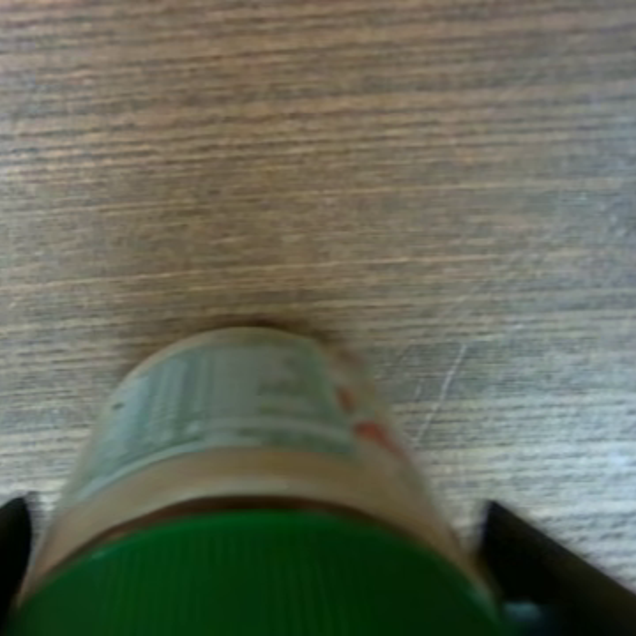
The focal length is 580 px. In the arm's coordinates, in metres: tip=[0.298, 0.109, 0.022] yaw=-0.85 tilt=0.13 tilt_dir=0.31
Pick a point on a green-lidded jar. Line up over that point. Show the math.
Green-lidded jar: pixel (251, 522)
Going straight down, the gripper lands at: (247, 425)
Offset right in the picture ≈ -0.002 m
Offset up in the picture ≈ 0.022 m, ignoring height (the point only appears below the landing spot because of the viewpoint)
Picture right, in the arm's axes = (cos(yaw), sin(yaw)) = (cos(-0.85), sin(-0.85)) = (0.660, -0.751)
Picture up, in the arm's axes = (-sin(yaw), cos(yaw)) = (0.751, 0.660)
Move = offset right * picture right + offset up * picture up = -0.002 * (0.660, -0.751) + 0.022 * (0.751, 0.660) = (0.015, 0.016) m
New position = tip + move = (0.298, 0.109) + (0.015, 0.016) = (0.313, 0.125) m
Length of the move = sqrt(0.015^2 + 0.016^2) = 0.022 m
Lined up to begin with (within 0.02 m)? 0.022 >= 0.02, so no
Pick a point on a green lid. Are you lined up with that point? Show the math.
Green lid: pixel (287, 573)
Going straight down, the gripper lands at: (247, 425)
Offset right in the picture ≈ 0.002 m
Offset up in the picture ≈ 0.020 m, ignoring height (the point only appears below the landing spot because of the viewpoint)
Picture right, in the arm's axes = (cos(yaw), sin(yaw)) = (cos(-0.85), sin(-0.85)) = (0.660, -0.751)
Picture up, in the arm's axes = (-sin(yaw), cos(yaw)) = (0.751, 0.660)
Move = offset right * picture right + offset up * picture up = 0.002 * (0.660, -0.751) + 0.020 * (0.751, 0.660) = (0.016, 0.012) m
New position = tip + move = (0.298, 0.109) + (0.016, 0.012) = (0.314, 0.121) m
Length of the move = sqrt(0.016^2 + 0.012^2) = 0.02000 m
Lined up (within 0.02 m)? 0.02000 >= 0.02, so no
